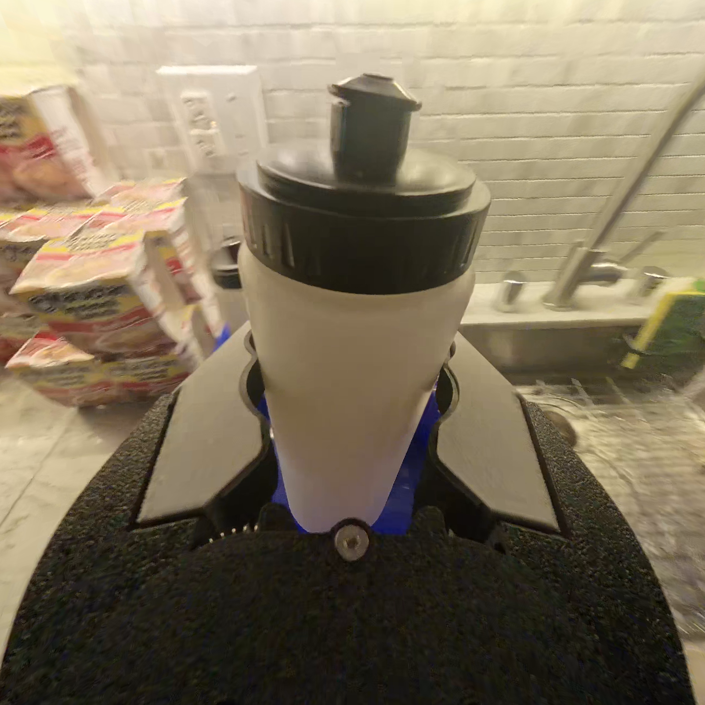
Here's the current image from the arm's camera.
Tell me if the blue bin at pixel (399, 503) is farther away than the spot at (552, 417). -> No.
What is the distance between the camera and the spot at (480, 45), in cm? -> I'd say 36.2 cm.
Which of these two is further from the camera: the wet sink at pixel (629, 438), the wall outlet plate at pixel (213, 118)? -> It would be the wet sink.
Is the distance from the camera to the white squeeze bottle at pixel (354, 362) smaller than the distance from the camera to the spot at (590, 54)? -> Yes.
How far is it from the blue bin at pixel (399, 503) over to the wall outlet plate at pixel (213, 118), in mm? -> About 537 mm, straight-line.
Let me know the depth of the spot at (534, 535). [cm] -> About 5.7 cm.
